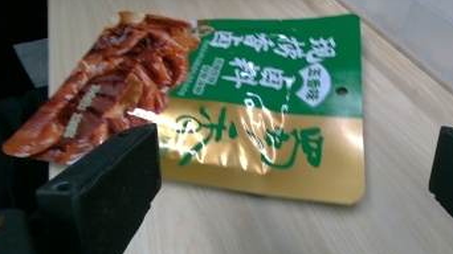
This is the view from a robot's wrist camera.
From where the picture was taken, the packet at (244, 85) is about 20.6 cm away.
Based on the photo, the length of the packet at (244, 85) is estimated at 22.6 cm.
